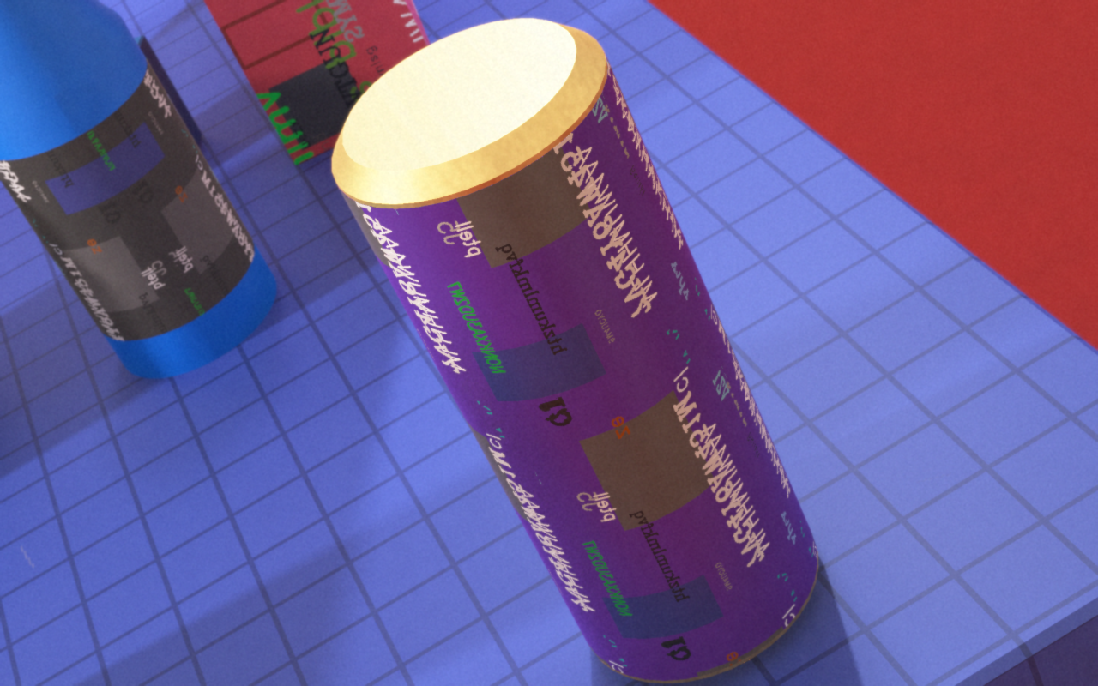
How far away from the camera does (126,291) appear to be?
22.29 inches

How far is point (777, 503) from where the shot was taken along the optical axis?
0.40 m

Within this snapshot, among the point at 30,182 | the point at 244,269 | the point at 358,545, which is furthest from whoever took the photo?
the point at 244,269

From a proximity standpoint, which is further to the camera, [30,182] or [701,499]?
[30,182]

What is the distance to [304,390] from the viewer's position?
1.814 ft

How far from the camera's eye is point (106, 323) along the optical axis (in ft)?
1.90

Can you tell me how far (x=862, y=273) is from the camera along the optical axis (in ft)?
1.63

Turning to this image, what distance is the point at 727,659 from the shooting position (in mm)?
405

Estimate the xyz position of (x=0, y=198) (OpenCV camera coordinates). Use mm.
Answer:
(-198, -52, 725)

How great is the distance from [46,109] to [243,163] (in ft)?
0.47

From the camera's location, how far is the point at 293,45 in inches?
24.93

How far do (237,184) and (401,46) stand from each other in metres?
0.07

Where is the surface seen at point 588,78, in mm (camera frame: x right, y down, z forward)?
(7, -46, 347)

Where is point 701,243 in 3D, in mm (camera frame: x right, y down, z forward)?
(40, -26, 534)

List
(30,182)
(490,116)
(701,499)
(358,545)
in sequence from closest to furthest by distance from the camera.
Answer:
(490,116)
(701,499)
(358,545)
(30,182)

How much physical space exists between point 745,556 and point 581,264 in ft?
0.26

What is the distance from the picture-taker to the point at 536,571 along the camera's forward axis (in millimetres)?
459

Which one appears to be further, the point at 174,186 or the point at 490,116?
the point at 174,186

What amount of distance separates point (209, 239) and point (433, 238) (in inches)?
9.41

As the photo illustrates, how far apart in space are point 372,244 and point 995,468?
150 millimetres

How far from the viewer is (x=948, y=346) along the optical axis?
1.522 ft

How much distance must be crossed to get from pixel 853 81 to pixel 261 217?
1498mm

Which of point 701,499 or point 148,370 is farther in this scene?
point 148,370
